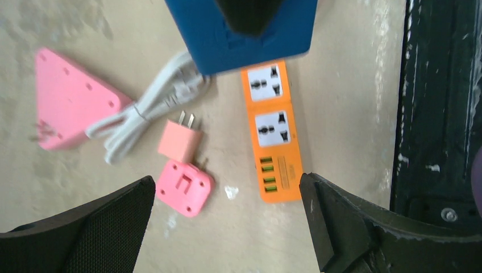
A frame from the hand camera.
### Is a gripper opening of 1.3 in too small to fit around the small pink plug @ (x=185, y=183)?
Yes

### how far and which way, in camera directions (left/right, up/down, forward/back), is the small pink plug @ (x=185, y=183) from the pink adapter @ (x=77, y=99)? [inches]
Right by 5.5 in, down by 4.1 in, back by 0.5 in

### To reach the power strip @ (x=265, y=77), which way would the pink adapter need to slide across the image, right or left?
Right

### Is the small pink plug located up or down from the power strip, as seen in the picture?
Down

